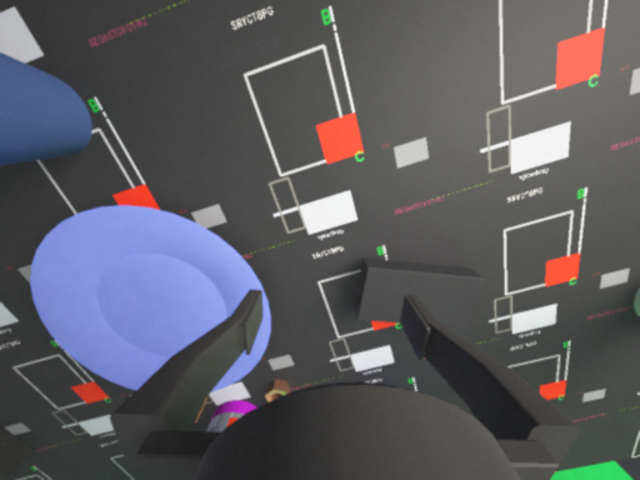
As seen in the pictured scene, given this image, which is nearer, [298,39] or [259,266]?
[298,39]

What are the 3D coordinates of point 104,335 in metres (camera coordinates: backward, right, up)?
(-0.240, -0.230, -0.102)

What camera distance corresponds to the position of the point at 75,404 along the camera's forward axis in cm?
28.6

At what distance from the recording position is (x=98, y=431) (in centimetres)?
30.5

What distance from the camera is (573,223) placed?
21.5cm

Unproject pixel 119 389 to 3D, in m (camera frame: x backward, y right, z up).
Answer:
(-0.278, -0.248, -0.185)

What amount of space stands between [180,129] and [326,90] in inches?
4.72

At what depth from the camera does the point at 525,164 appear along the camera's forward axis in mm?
195

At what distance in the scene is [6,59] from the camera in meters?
0.131

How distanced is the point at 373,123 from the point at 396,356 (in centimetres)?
25.5

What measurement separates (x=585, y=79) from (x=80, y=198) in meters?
0.425

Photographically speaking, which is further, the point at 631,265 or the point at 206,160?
the point at 631,265

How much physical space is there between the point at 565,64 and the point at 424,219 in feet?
0.490

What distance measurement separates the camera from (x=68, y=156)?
0.185 metres

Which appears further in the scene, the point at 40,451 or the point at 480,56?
the point at 40,451

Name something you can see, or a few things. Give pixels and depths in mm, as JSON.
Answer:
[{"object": "plate", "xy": [139, 290], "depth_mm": 226}, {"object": "nut", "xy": [276, 388], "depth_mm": 267}]

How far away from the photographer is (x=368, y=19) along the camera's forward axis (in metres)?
0.159

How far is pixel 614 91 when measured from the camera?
177mm
